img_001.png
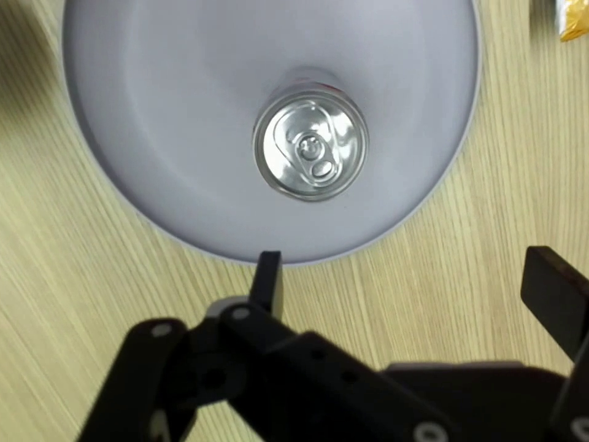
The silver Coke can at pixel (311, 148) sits 8.2 inches from the camera.
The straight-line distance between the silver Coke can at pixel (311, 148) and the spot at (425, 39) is 5.4 inches.
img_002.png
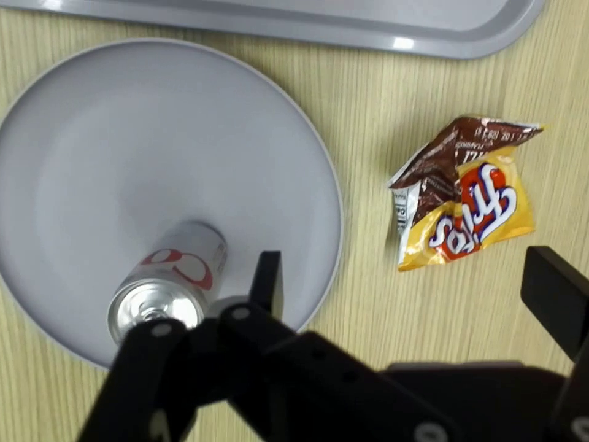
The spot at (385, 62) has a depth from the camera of 12.7 inches.
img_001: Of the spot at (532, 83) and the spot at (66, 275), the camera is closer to the spot at (532, 83).
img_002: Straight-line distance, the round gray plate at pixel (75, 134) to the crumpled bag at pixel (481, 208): 12.0 inches.
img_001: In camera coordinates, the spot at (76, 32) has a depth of 11.2 inches.
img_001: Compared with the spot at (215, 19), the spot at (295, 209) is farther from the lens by 1.9 inches.
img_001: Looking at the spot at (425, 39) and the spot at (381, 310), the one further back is the spot at (381, 310).
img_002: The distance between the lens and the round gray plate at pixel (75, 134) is 13.1 inches.
